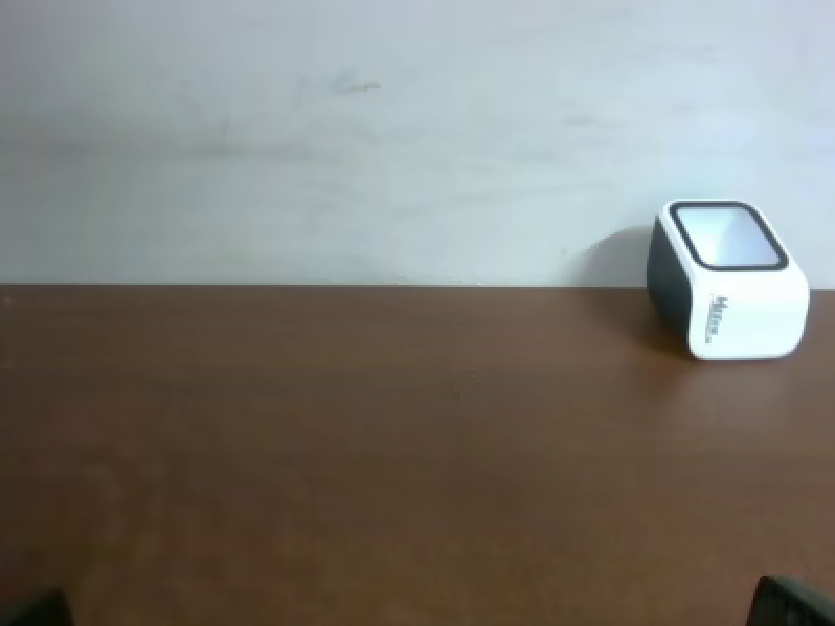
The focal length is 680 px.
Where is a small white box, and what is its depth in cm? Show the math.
Location: (729, 285)
Opposite edges: (647, 280), (806, 280)
Size in pixels = 806 − 647 = 159 px
True size ≈ 11.6 cm
Distance = focal length × true size ÷ size in pixels = 680 × 11.6 ÷ 159 = 49.6 cm
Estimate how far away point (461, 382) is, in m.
0.480
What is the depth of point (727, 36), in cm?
52.6
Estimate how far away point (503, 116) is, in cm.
55.5
